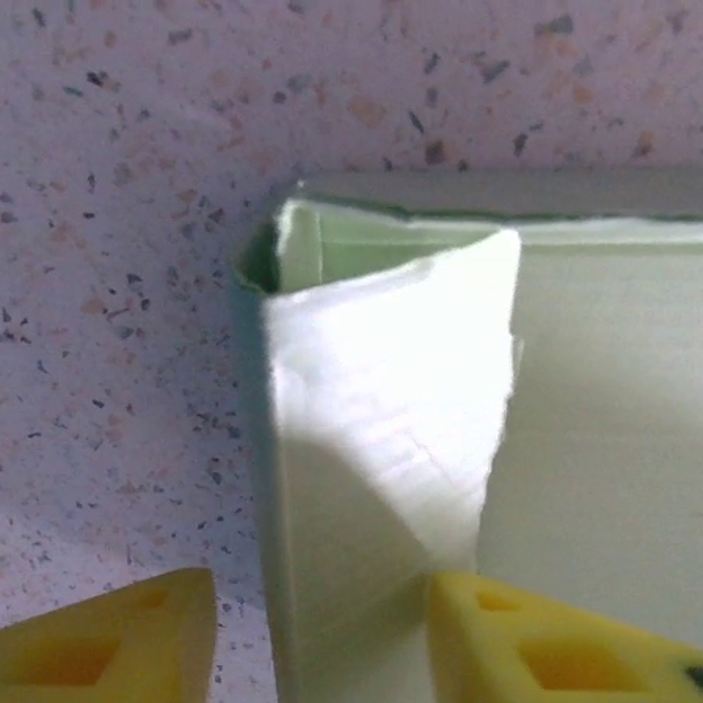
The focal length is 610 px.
1. How far from the camera would you say the pale lime-green thin-card paper box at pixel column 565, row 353 is?
A: 10 centimetres
B: 18 centimetres
A
2. Does the pale lime-green thin-card paper box appear on the left or right relative to the tool tip?
A: left
B: right
B
3. How far do you have to raise or lower the gripper, in its own frame, to point straight at the pale lime-green thin-card paper box?
A: 3 centimetres down
B: 3 centimetres up
B
